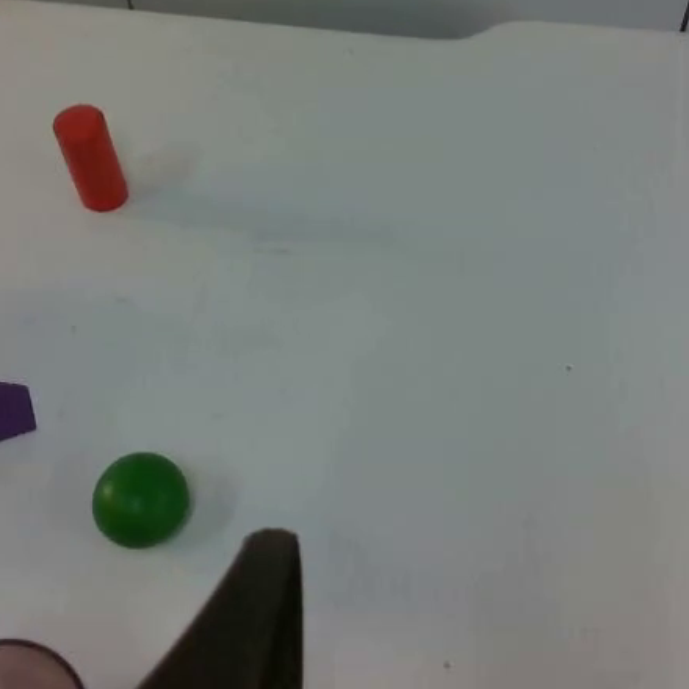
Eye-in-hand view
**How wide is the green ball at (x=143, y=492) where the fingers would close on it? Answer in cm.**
My estimate is 4.4 cm.

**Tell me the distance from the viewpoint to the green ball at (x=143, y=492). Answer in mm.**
439 mm, roughly.

